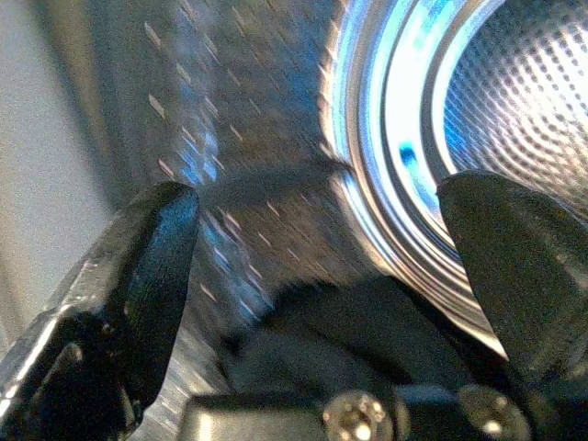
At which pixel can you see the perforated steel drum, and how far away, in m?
(525, 100), 0.448 m

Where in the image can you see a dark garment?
[358,321]

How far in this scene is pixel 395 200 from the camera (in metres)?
0.52

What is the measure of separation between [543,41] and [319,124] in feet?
0.90

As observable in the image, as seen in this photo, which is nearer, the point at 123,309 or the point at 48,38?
the point at 123,309

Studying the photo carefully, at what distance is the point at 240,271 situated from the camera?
0.42 m

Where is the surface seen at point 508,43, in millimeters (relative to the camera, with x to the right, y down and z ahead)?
(253, -205, 440)

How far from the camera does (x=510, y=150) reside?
466 millimetres

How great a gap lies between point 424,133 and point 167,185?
0.48 metres

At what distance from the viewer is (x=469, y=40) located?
0.46 metres

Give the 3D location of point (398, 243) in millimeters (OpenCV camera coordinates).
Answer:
(138, 37, 497)

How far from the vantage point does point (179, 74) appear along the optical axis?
33.9 cm

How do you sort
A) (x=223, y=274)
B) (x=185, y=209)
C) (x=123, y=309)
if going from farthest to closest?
(x=223, y=274) > (x=185, y=209) > (x=123, y=309)

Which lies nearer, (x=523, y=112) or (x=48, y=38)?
(x=48, y=38)

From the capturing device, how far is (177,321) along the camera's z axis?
80mm

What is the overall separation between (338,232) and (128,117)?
29.9 centimetres

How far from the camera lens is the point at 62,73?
0.25 metres

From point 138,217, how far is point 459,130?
0.50 meters

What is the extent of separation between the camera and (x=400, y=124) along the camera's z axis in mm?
511
